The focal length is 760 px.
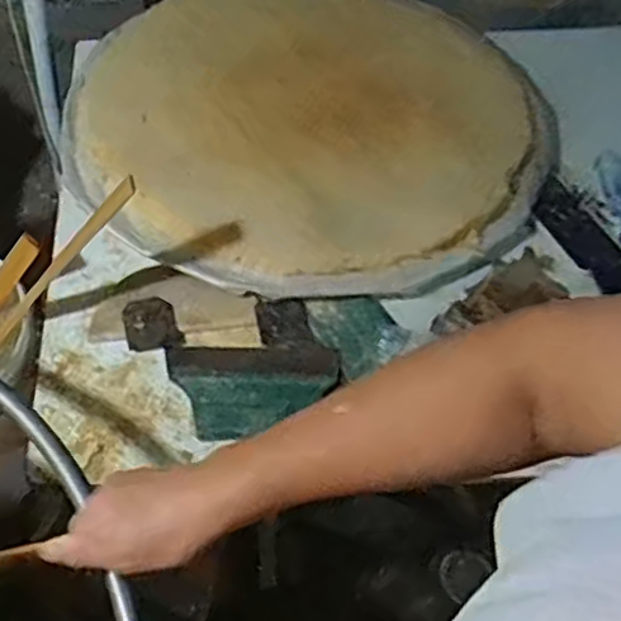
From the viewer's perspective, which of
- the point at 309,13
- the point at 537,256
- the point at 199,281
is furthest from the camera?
the point at 309,13

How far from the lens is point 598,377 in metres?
0.426

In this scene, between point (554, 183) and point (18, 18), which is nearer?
point (554, 183)

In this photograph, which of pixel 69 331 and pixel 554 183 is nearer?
pixel 69 331

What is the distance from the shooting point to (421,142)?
3.618 ft

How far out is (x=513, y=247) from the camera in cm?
101.8

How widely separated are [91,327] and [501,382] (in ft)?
1.878

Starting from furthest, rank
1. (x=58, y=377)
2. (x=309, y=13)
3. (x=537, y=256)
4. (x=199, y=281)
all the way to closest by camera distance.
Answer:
(x=309, y=13)
(x=537, y=256)
(x=199, y=281)
(x=58, y=377)

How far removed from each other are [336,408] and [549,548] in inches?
6.56

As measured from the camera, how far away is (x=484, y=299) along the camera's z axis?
3.191 feet

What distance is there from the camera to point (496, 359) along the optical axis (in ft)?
1.457

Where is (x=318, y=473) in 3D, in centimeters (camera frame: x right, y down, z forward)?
(0.3, 9.8, 47.2)

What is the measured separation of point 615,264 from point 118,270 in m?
0.643

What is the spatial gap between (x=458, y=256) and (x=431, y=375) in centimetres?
55.1

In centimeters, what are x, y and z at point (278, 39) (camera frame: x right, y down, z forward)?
(-5.2, -42.8, 117.9)

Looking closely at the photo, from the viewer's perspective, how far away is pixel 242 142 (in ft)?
3.458

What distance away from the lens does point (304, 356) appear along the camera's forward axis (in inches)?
35.62

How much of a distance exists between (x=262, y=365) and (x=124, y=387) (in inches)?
6.37

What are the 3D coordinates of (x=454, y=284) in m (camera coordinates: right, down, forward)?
(0.173, -0.035, 0.987)

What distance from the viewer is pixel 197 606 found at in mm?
1160

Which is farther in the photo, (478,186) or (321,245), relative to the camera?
(478,186)

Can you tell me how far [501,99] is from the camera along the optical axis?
1.149 meters

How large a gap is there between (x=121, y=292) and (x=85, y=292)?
0.150ft
